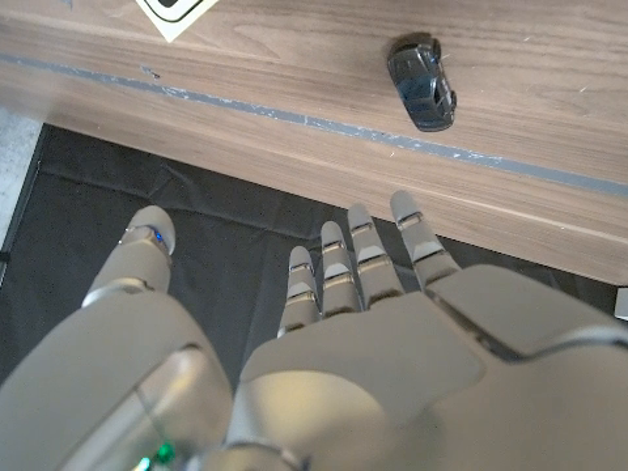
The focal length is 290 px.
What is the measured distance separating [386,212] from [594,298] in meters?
0.353

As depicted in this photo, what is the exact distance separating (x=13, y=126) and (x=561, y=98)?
3.458 feet

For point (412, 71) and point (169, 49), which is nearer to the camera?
point (412, 71)

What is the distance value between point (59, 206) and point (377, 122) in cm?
79.2

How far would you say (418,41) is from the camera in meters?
0.184

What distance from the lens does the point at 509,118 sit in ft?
0.745

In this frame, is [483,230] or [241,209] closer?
[483,230]

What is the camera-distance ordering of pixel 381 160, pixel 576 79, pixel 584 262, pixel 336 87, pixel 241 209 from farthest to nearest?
pixel 241 209 → pixel 584 262 → pixel 381 160 → pixel 336 87 → pixel 576 79

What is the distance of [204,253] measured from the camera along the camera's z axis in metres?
0.583

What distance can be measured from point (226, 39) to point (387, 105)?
140 millimetres

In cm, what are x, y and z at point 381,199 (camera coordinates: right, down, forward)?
(10.1, -5.0, 45.3)

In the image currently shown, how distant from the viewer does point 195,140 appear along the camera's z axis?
0.463 meters

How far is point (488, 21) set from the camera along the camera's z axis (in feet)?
0.546

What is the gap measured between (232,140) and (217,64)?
15.6 cm

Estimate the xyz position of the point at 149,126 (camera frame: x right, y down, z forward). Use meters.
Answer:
(-0.274, -0.167, 0.471)

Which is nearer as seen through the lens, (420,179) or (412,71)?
(412,71)

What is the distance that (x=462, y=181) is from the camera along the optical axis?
333mm

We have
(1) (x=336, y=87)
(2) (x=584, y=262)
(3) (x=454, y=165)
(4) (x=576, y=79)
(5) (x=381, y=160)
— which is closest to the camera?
(4) (x=576, y=79)

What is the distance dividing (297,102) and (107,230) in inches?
23.12

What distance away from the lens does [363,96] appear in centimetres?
24.9

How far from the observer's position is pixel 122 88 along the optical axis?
373 mm

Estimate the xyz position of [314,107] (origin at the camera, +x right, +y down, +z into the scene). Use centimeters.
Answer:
(0.0, -11.3, 28.5)

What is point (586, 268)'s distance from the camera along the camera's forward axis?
0.465 meters
